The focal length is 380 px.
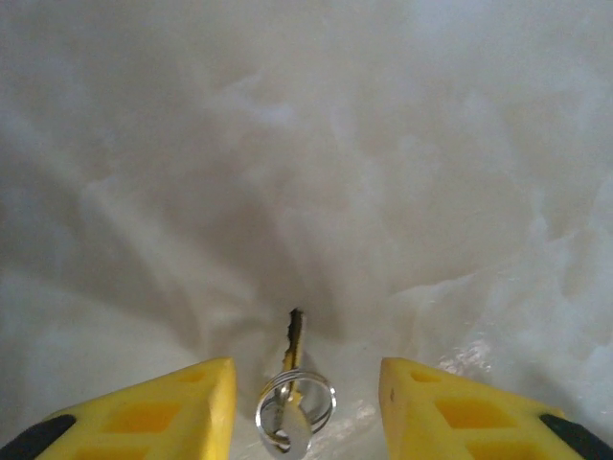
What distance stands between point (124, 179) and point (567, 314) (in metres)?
0.120

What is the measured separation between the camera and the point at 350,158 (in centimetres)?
9.3

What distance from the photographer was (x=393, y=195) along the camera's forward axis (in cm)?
9.4

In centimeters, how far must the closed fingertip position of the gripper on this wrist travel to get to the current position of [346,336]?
1.4

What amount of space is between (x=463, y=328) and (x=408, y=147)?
50mm

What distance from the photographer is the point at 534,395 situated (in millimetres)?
103

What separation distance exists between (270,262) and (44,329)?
0.203 feet

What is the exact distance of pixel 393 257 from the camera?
0.097 meters

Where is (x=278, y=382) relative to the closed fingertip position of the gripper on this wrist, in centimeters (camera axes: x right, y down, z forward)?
(-0.8, 0.4, 0.7)

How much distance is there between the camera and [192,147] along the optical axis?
0.092 meters

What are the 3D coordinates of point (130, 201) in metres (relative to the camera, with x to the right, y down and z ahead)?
(-0.044, -0.008, 0.093)

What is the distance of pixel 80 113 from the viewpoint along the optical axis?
0.090 metres

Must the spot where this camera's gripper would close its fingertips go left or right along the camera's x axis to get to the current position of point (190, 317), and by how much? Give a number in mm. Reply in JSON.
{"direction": "left", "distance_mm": 31}

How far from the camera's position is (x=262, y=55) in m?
0.089

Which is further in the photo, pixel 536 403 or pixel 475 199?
pixel 475 199

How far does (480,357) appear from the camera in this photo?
0.101 m

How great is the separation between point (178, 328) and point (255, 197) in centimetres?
4.0

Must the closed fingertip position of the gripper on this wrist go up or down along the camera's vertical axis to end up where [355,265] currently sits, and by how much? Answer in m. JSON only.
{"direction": "up", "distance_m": 0.027}

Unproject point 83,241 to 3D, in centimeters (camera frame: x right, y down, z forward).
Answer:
(-5.6, 0.2, 9.4)

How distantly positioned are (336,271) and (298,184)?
2.4cm

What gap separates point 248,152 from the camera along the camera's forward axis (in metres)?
0.092

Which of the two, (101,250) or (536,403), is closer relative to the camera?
(536,403)

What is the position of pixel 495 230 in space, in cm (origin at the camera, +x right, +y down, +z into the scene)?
(4.8, -0.1, 9.6)

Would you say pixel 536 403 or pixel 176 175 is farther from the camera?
pixel 176 175
